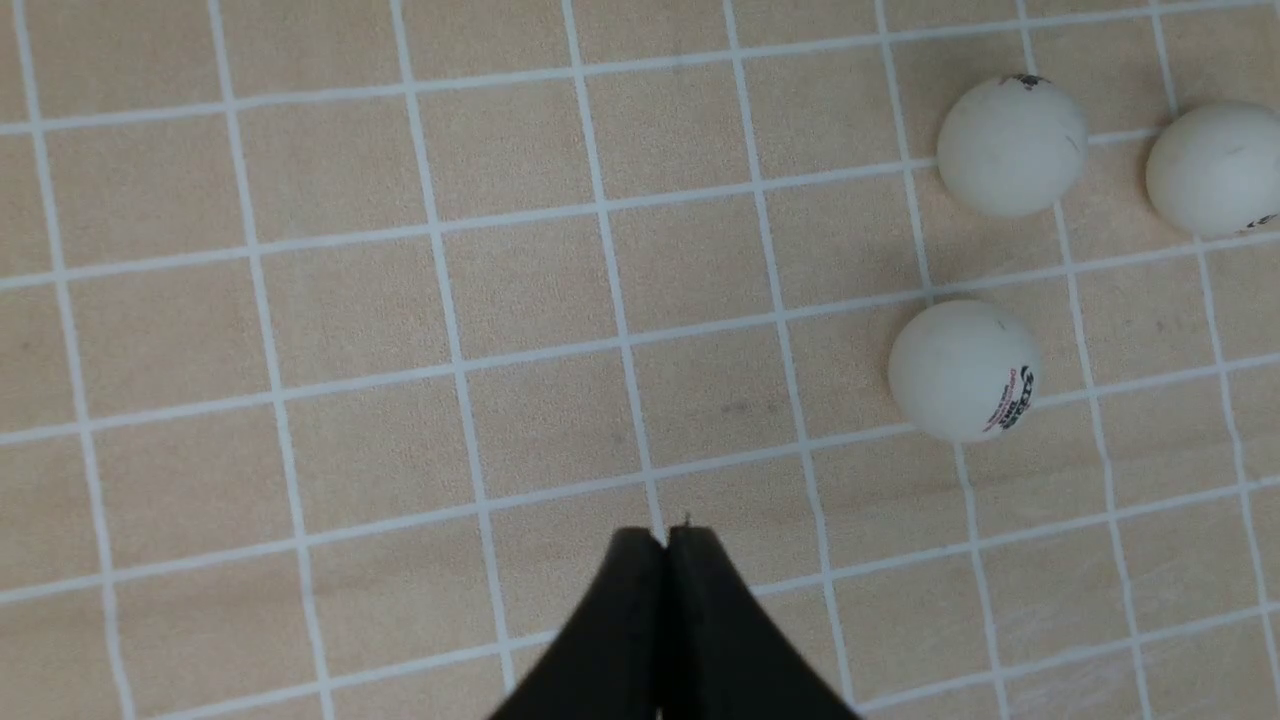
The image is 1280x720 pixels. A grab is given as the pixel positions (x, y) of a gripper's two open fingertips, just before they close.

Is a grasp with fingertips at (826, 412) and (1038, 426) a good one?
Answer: Yes

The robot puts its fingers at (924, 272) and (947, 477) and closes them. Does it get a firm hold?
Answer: Yes

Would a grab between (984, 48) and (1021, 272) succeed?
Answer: Yes

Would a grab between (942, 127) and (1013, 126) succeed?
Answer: No

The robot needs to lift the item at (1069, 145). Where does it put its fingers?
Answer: [[937, 67], [1029, 253]]

